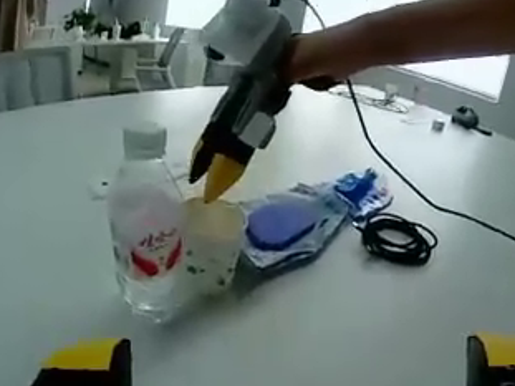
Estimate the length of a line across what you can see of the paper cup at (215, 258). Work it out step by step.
Physical span ≈ 9.0 cm
Opposite edges: (215, 202), (215, 294)
Span in pixels = 294 - 202 = 92 px
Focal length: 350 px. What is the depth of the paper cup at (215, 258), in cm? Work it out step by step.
Depth = focal length · physical span / span in pixels = 350 · 9.0 / 92 = 34.2 cm
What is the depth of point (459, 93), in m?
2.228
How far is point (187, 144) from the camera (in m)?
0.688
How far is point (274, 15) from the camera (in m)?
0.286
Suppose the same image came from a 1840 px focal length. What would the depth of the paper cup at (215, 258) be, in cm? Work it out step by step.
Depth = focal length · physical span / span in pixels = 1840 · 9.0 / 92 = 180.0 cm
